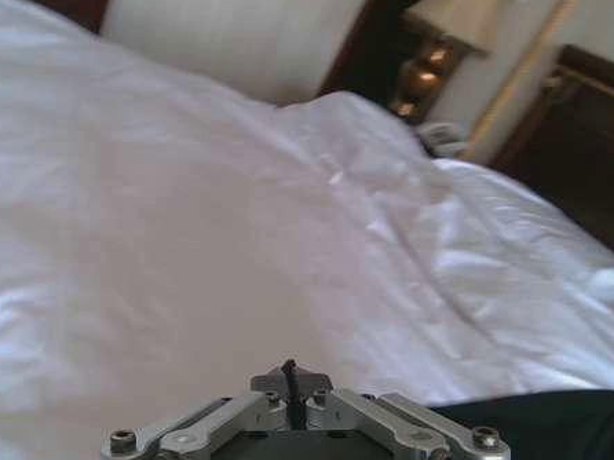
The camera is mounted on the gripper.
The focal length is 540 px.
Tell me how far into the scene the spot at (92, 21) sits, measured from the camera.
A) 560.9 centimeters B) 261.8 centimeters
B
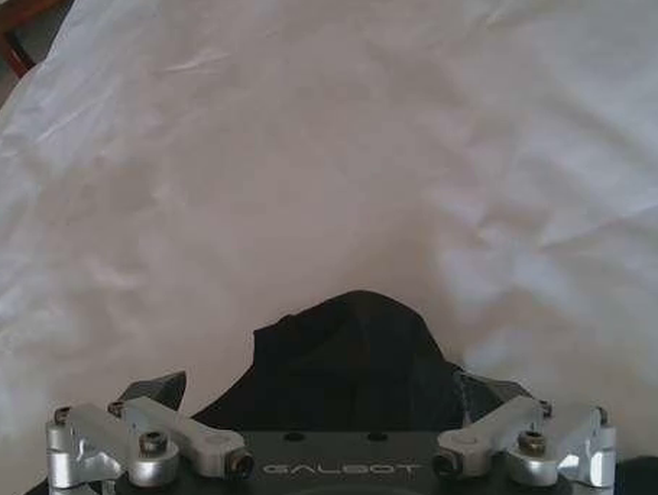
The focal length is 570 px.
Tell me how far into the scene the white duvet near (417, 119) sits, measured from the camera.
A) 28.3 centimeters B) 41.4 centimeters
B
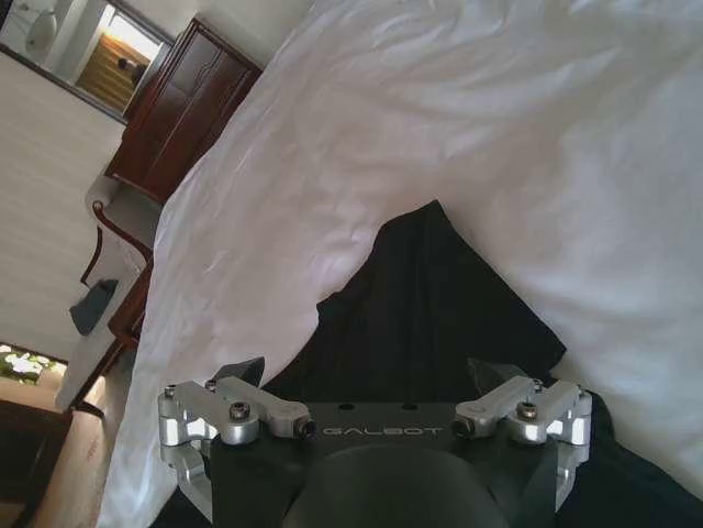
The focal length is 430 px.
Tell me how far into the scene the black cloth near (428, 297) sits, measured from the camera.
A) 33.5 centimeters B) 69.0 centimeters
A
